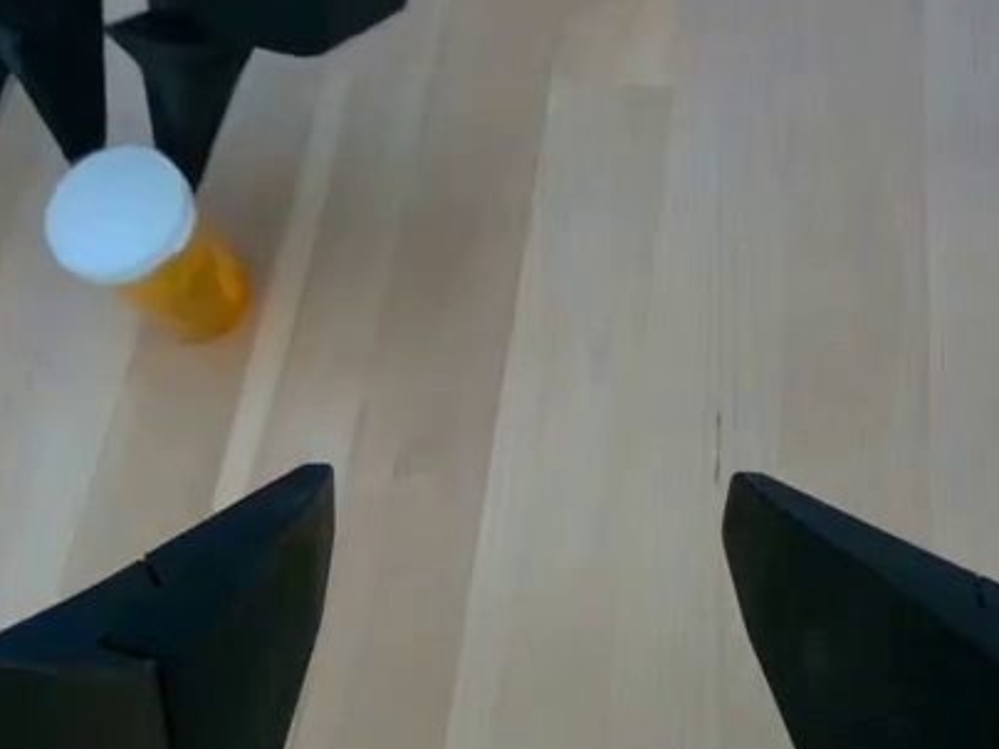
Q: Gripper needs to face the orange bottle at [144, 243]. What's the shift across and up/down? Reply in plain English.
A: You point straight at the orange bottle at [144, 243] after moving 106 mm to the left and 8 mm up.
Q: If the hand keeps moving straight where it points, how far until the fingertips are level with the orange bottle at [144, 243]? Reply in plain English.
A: The remaining forward travel before the fingers are even with the orange bottle at [144, 243] is 143 mm.
